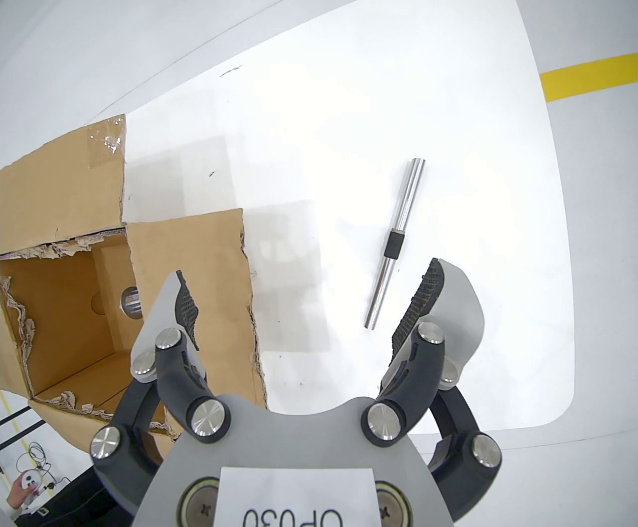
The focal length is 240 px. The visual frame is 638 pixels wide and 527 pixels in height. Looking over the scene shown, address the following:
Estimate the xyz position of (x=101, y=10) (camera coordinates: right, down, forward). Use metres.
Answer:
(-1.051, -1.322, 1.112)

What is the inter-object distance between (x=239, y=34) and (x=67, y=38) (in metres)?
1.150

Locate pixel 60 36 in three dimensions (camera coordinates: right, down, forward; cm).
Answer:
(-139.8, -130.2, 121.4)

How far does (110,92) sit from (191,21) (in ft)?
1.842

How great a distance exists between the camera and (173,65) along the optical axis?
3.446 ft

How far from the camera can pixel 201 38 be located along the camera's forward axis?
3.270ft

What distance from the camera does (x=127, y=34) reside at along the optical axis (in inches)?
43.02

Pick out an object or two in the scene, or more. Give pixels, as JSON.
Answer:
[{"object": "metal rod", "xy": [396, 244]}, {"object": "table", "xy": [325, 150]}]

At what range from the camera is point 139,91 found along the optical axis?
1.122m

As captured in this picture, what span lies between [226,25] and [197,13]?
17.2 cm

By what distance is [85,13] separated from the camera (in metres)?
1.143

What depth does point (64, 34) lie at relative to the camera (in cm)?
120.5

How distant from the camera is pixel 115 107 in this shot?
3.876 ft

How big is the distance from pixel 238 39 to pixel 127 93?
0.636 m

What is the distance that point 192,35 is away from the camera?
1004 mm
